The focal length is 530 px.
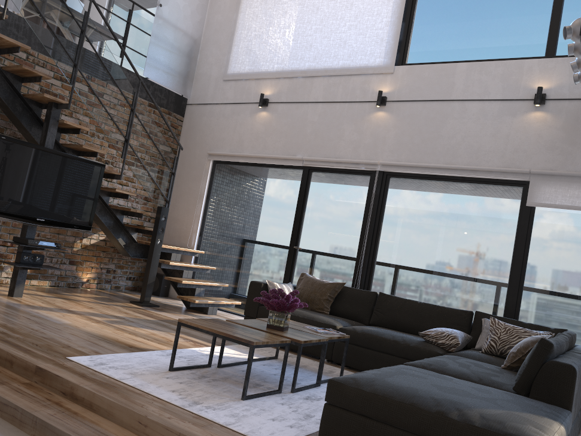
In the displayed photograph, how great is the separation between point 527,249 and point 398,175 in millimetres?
1588

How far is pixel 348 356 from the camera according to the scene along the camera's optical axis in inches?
184

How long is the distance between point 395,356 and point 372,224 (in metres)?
1.98

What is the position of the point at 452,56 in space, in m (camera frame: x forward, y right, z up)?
(5.97, 1.81, 1.80)

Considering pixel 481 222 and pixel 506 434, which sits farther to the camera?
pixel 481 222

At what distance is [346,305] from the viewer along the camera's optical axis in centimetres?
554

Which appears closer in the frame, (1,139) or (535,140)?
(1,139)

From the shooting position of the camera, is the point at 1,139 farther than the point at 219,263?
No

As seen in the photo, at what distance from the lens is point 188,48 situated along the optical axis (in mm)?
7839

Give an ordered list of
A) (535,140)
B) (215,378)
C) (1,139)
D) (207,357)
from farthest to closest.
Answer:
(535,140) > (1,139) > (207,357) > (215,378)

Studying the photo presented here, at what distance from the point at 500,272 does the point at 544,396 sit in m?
2.52

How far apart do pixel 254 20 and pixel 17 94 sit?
3481 mm

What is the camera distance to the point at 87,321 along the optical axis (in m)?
4.68

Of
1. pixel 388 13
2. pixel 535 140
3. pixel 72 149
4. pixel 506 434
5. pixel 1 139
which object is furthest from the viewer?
pixel 388 13

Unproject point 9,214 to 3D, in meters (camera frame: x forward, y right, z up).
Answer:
(4.99, -2.66, 0.04)

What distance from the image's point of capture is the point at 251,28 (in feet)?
24.8

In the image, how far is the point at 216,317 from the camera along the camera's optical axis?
21.1 feet

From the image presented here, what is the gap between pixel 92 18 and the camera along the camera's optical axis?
262 inches

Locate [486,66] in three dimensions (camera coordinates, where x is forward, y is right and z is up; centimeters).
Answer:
(569, 208, 161)

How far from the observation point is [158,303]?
21.9 ft

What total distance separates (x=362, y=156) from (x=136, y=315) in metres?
3.12

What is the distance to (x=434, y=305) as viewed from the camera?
5.15 meters

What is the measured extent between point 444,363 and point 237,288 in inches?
155
